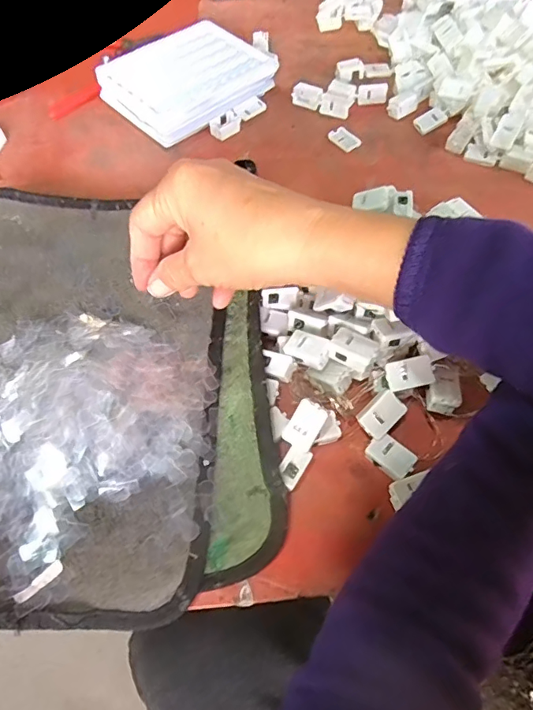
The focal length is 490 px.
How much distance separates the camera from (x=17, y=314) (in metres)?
0.335

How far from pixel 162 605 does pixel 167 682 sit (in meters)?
0.074

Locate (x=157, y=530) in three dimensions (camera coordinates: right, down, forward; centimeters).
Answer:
(-5.9, 9.6, 26.6)

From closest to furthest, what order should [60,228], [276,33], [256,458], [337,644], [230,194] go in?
1. [337,644]
2. [230,194]
3. [256,458]
4. [60,228]
5. [276,33]

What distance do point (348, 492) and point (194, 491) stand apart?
0.291 feet

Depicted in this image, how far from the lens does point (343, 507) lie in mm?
281

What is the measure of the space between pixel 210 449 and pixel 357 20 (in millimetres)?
490

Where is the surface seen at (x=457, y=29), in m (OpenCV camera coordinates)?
(0.172, -0.292, 0.448)

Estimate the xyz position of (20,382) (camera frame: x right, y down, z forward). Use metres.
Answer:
(-0.148, 0.017, 0.295)

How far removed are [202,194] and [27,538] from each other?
0.673 ft

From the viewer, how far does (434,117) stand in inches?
17.51

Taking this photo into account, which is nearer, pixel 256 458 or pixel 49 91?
pixel 256 458

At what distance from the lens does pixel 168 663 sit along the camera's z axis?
0.946 ft

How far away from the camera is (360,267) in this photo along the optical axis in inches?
8.61

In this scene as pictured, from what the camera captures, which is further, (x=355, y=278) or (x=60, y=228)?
(x=60, y=228)

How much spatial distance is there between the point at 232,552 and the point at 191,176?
197mm

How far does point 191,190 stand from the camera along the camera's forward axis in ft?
0.806

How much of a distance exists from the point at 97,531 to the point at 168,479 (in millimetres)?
46

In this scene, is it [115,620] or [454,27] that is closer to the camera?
[115,620]

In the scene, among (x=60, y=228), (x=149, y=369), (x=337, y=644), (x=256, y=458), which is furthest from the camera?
(x=60, y=228)

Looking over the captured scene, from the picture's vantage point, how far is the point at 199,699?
281 mm

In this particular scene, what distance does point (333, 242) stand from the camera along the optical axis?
0.220 m

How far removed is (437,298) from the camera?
0.206 m
